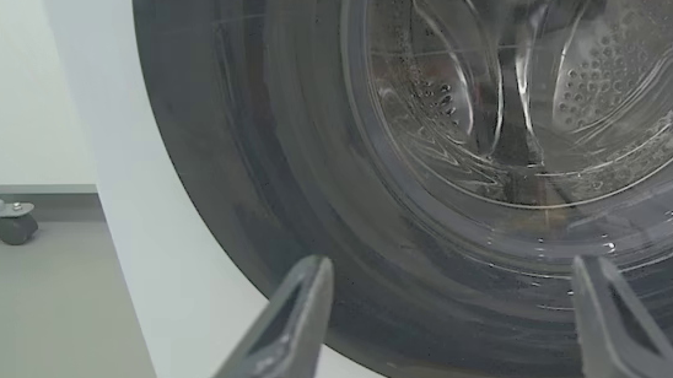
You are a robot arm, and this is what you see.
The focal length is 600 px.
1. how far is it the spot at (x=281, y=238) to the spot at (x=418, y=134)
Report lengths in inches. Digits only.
4.2
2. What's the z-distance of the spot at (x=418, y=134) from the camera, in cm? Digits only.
38.3
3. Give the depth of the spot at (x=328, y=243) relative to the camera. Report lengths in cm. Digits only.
37.5
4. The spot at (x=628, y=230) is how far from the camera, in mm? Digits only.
394
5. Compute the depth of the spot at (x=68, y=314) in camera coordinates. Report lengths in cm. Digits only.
94.3
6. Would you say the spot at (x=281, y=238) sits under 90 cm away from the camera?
Yes.
